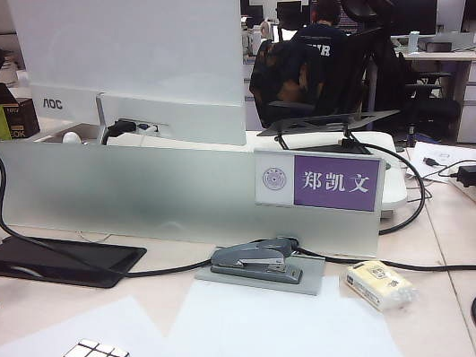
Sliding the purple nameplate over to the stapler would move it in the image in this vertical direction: down.
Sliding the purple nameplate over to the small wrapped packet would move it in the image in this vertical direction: down.
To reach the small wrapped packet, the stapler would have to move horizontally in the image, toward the right.
